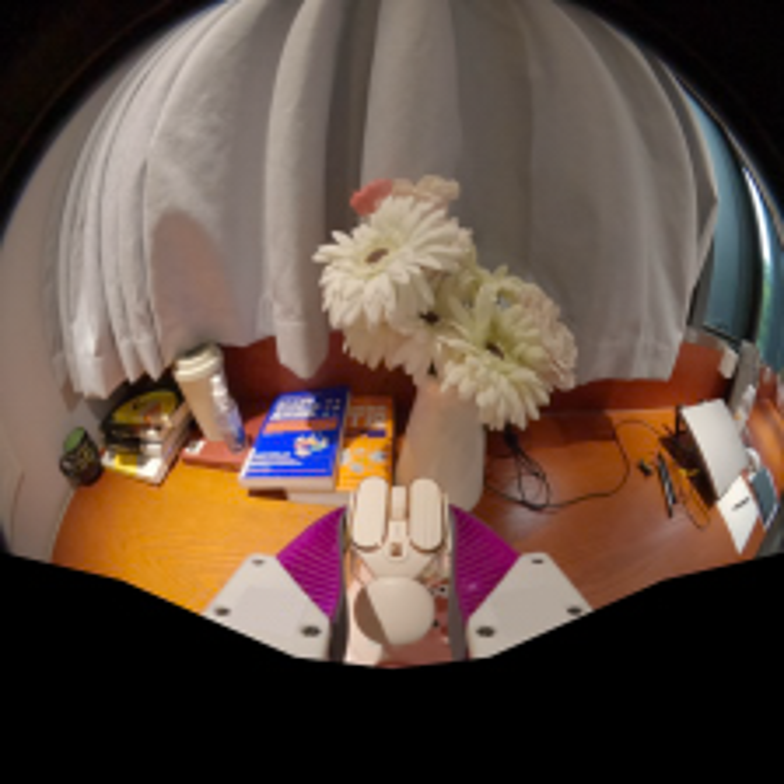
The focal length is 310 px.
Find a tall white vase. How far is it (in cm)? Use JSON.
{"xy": [446, 435], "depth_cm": 32.9}
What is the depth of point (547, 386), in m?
0.227
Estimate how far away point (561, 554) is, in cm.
32.0
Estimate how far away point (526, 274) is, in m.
0.426
